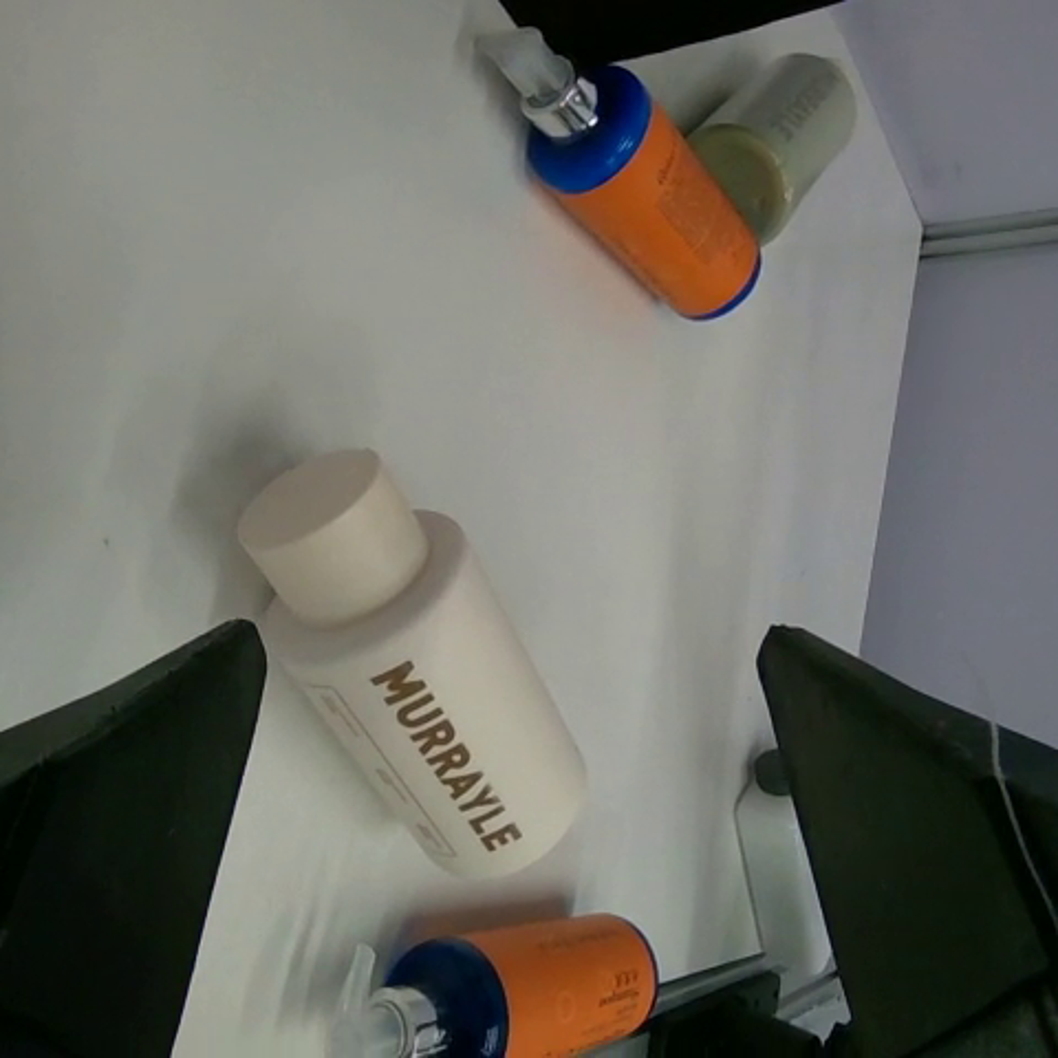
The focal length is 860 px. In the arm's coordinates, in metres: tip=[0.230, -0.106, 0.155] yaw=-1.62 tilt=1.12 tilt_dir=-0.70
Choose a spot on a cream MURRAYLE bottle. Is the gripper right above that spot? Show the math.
Cream MURRAYLE bottle: pixel (426, 695)
Where the gripper would land: (105, 578)
Offset right in the image ≈ 0.065 m
Offset up in the image ≈ -0.035 m
Image right, in the arm's axes = (cos(yaw), sin(yaw)) = (cos(-1.62), sin(-1.62)) = (-0.049, -0.999)
Image up, in the arm's axes = (-sin(yaw), cos(yaw)) = (0.999, -0.049)
Move = offset right × image right + offset up × image up = 0.065 × (-0.049, -0.999) + (-0.035) × (0.999, -0.049) = (-0.038, -0.063) m
Goal = tip + move = (0.230, -0.106) + (-0.038, -0.063) = (0.192, -0.169) m
Distance to move = √((-0.038)² + (-0.063)²) = 0.074 m
Lined up (within 0.02 m)? 0.074 ≥ 0.02, so no
